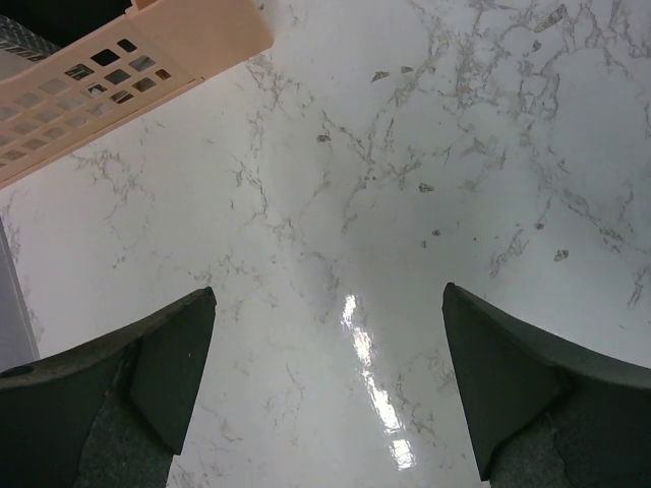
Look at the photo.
The camera is separated from the spot at (154,59) by 274 mm.
Along the camera's viewing axis, the spot at (422,102) is 293 mm out.
Taking depth into account, the spot at (422,102) and the spot at (86,46) are 224 mm apart.
